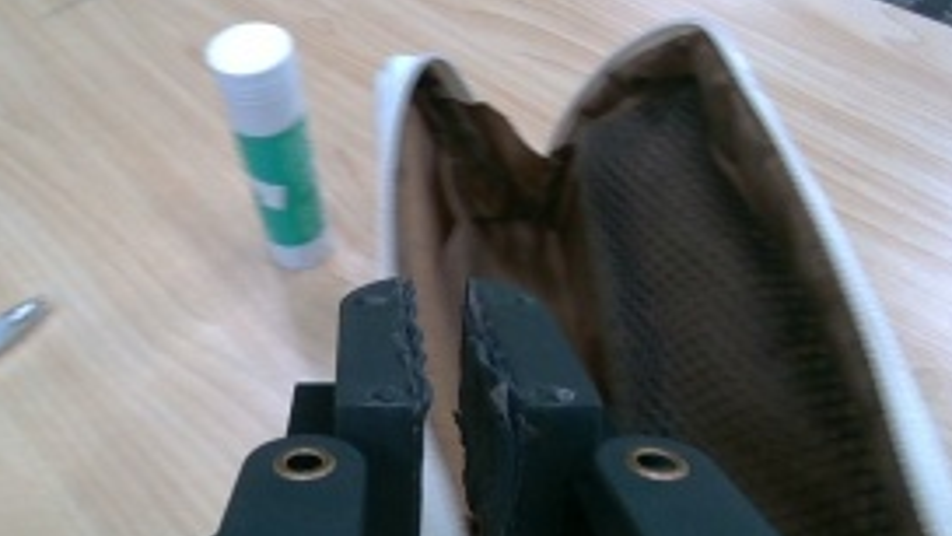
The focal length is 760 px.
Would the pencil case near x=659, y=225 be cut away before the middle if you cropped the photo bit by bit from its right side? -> Yes
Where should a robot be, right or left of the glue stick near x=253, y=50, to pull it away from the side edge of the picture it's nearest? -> Right
